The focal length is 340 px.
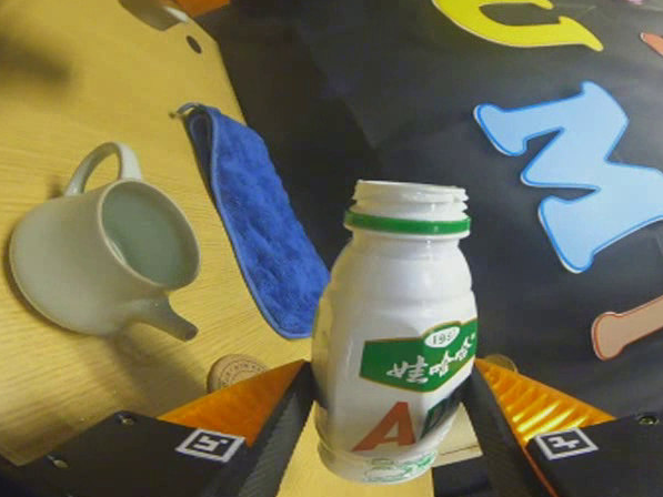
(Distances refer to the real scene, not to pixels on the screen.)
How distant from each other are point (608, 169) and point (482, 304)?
0.366 m

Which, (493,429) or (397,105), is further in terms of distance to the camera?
(397,105)

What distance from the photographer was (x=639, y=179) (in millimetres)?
392

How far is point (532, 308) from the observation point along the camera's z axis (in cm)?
47.5

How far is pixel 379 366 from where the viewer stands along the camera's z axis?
0.101 m

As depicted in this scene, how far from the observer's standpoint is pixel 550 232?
0.460 meters

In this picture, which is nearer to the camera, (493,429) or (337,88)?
(493,429)

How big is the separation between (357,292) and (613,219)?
1.939ft

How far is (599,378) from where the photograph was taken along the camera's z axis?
44.7 centimetres

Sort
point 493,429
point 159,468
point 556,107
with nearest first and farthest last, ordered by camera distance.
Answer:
1. point 159,468
2. point 493,429
3. point 556,107

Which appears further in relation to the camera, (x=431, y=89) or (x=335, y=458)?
(x=431, y=89)

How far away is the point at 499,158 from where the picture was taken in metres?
0.465

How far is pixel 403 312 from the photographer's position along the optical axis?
0.321 ft

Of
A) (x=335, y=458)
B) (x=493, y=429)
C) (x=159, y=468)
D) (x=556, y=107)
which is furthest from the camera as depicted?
(x=556, y=107)

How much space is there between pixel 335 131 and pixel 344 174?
8.5 cm

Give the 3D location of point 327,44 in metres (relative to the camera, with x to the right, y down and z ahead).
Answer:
(-0.020, -0.418, 0.495)

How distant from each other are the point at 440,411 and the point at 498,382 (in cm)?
2.6

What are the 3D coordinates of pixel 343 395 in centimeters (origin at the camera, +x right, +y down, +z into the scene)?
(0.3, 5.9, 10.8)

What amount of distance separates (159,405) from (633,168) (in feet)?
2.455

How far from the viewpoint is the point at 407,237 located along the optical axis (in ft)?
0.322

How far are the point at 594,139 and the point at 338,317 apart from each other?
1.944ft

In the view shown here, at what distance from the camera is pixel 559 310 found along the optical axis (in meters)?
0.465

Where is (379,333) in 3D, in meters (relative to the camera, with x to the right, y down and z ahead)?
(0.014, 0.029, 0.100)
